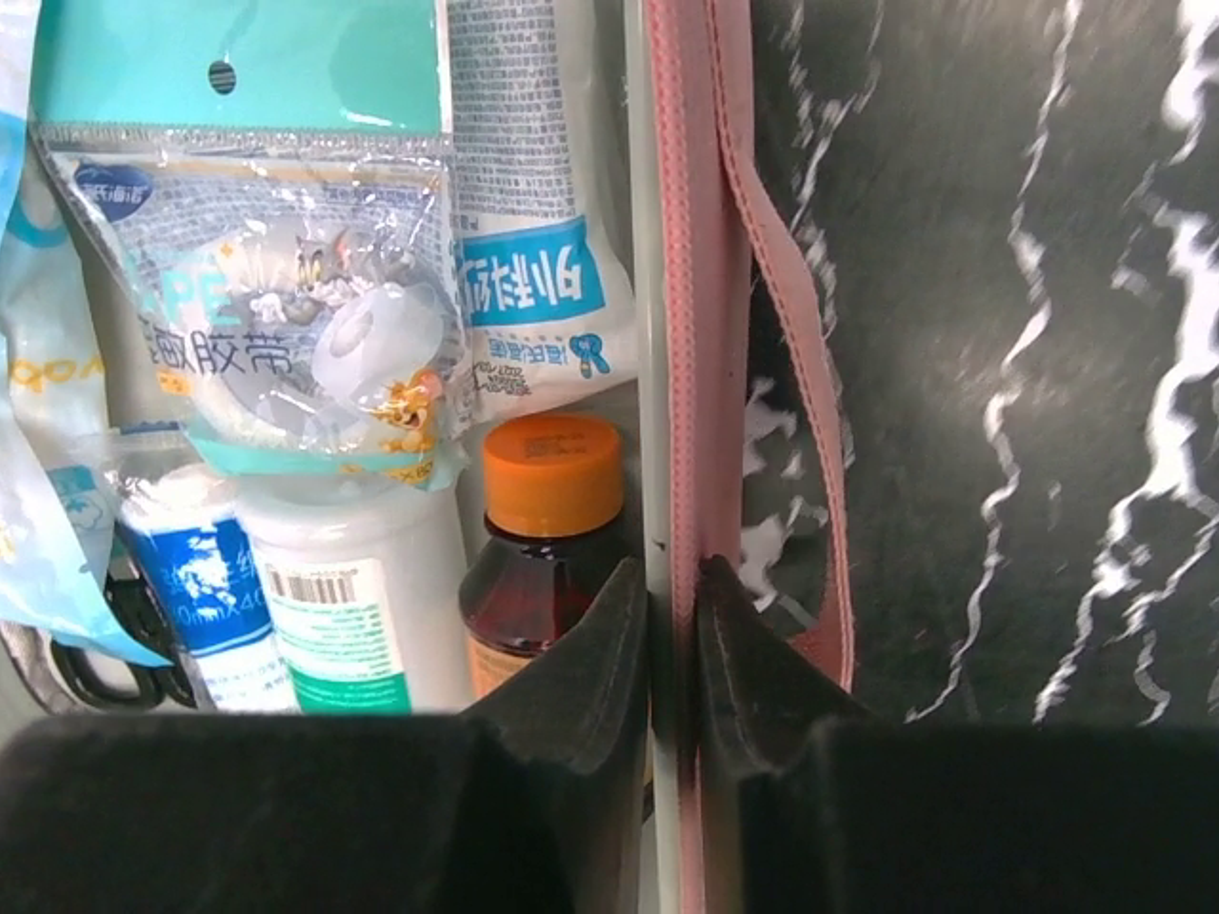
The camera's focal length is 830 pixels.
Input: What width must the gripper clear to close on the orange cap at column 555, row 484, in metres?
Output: 0.027 m
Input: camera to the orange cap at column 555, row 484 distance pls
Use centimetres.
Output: 16.0 cm
